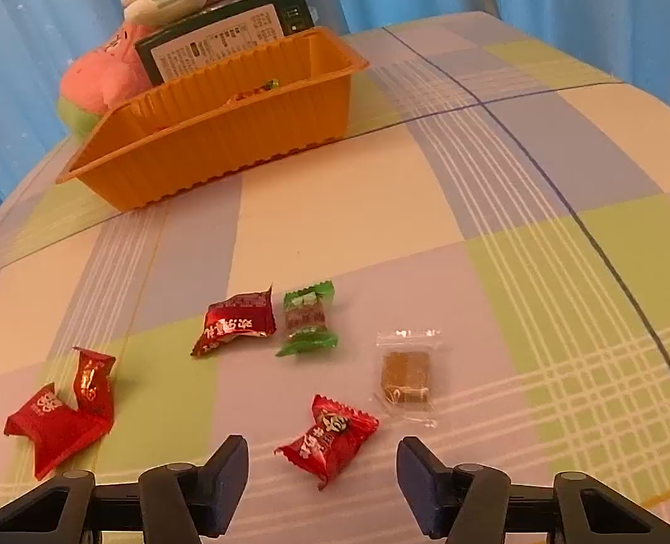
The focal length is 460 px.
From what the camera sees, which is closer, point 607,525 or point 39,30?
point 607,525

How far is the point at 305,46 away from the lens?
19.15 inches

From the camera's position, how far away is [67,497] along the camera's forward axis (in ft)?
0.239

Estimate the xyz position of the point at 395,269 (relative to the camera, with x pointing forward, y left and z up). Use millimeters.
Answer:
(261, -33, 2)

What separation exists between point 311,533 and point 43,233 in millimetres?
447

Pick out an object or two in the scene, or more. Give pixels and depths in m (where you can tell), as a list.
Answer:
- dark red candy (235, 323): 0.241 m
- orange tray (222, 119): 0.343 m
- green-wrapped candy (307, 316): 0.231 m
- green box (222, 41): 0.486 m
- plaid-clothed table (542, 250): 0.243 m
- clear-wrapped brown candy (405, 373)

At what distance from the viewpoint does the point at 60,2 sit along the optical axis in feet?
2.417

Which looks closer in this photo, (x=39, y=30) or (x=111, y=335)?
(x=111, y=335)

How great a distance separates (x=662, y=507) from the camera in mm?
128

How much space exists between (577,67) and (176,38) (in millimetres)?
437

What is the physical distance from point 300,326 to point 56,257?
305 millimetres

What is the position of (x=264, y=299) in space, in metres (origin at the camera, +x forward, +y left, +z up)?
(0.249, 0.038, -0.015)

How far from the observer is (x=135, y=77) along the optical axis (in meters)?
0.542

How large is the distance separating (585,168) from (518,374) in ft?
0.583

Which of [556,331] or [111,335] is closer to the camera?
[556,331]

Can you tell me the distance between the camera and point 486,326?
0.215 meters

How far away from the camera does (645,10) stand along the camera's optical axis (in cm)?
60.8

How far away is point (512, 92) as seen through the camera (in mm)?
395
